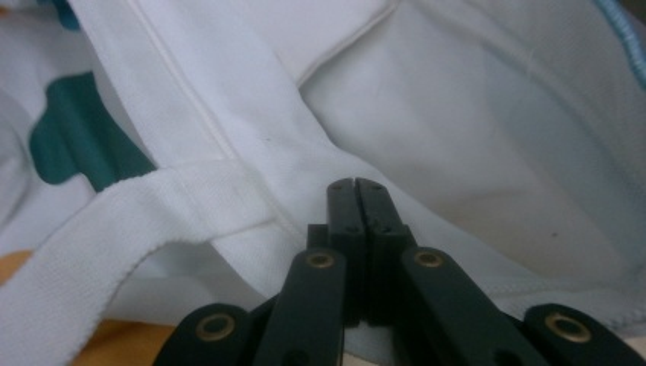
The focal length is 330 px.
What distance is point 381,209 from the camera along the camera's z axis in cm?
8.8

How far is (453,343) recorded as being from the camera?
5.0cm

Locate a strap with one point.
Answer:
[153, 206]

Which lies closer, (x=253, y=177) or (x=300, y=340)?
(x=300, y=340)

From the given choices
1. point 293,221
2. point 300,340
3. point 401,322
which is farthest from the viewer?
point 293,221

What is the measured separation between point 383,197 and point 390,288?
0.03 meters

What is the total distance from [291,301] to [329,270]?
0.01m

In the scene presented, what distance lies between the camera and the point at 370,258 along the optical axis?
0.08 m

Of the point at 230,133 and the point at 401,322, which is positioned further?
the point at 230,133

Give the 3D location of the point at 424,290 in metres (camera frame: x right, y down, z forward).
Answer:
(0.019, 0.020, 0.062)

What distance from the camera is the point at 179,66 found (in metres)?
0.13

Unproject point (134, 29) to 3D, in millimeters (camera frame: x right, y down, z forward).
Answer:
(-77, -63, 135)

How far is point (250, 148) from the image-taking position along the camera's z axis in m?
0.13

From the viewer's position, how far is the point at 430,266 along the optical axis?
0.228 ft

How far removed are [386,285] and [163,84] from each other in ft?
0.37

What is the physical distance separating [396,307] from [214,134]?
0.291ft

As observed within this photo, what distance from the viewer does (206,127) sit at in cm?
12.4

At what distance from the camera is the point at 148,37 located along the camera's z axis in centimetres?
13.3
